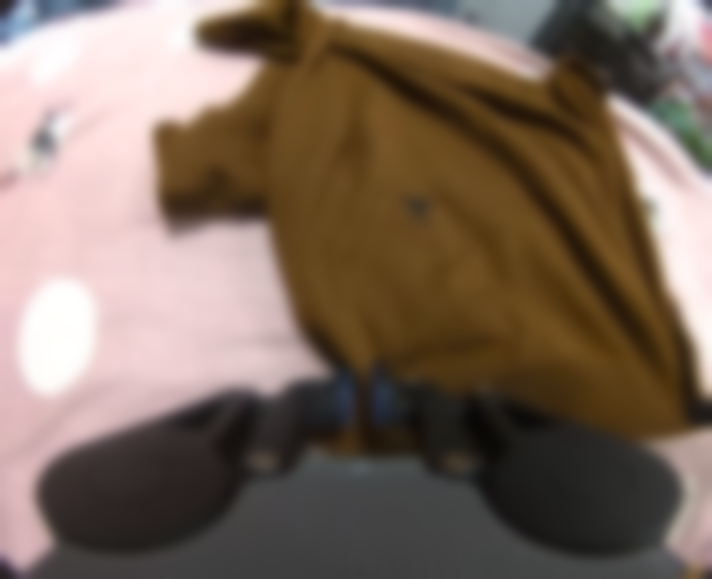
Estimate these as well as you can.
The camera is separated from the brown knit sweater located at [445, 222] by 0.192 m.
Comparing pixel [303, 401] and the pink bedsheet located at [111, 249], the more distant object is the pink bedsheet located at [111, 249].
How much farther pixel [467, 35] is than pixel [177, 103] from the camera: 0.122 m.
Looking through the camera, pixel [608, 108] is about 0.297 m away.
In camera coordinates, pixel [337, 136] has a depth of 0.204 m.
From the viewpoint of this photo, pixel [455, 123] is 0.232 m away.
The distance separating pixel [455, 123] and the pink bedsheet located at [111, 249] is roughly 0.261 m.
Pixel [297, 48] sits 0.232 m from the camera.
